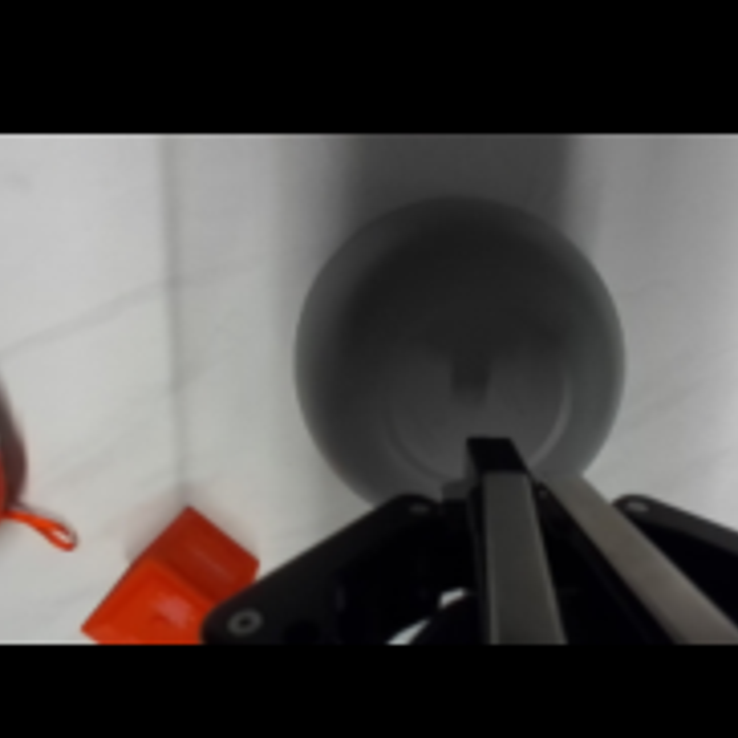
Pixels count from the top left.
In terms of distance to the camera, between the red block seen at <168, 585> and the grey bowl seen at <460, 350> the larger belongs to the red block.
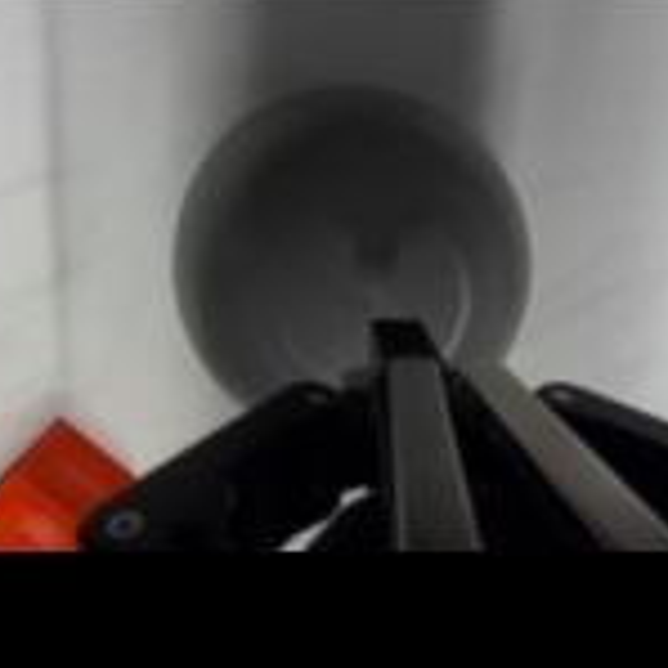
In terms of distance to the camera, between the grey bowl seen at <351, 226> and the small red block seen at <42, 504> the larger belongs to the small red block.
